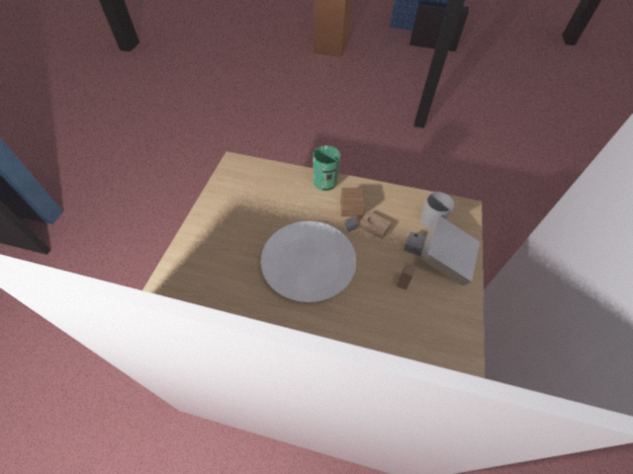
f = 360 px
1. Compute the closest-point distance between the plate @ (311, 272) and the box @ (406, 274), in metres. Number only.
0.115
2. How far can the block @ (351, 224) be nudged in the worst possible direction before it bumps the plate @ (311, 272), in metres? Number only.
0.031
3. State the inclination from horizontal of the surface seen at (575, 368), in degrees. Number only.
90
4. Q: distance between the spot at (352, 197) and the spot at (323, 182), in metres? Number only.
0.116
